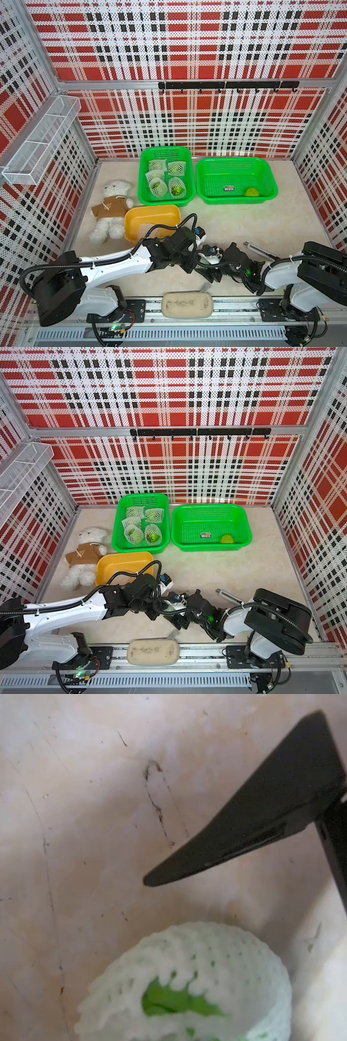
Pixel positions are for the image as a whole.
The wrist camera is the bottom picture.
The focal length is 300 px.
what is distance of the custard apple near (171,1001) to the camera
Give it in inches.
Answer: 3.7 inches
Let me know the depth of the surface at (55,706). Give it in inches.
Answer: 6.6 inches
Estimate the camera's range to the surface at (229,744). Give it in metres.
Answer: 0.187 metres
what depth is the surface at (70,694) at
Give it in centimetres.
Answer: 17.0 centimetres
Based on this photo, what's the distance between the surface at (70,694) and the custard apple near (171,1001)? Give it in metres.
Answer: 0.154 metres
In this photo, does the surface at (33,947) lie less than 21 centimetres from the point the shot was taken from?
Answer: Yes
